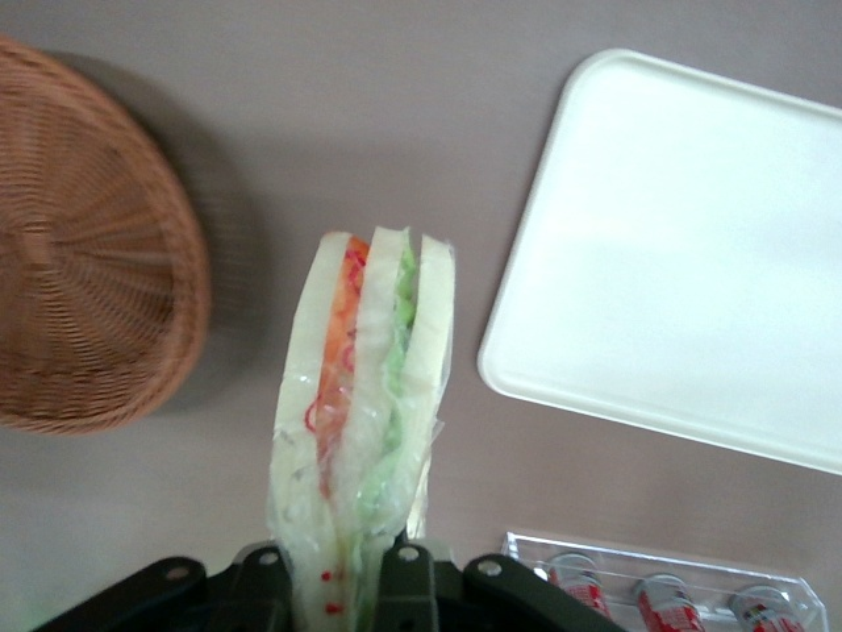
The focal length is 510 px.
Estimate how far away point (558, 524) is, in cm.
49.4
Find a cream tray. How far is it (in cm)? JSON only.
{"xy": [683, 262], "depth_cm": 39.1}
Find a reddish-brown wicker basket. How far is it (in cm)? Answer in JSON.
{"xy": [79, 303], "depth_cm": 40.9}
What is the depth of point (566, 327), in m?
0.41
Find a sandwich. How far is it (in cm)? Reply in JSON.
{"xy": [365, 396], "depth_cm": 13.5}
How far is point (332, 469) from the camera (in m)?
0.13
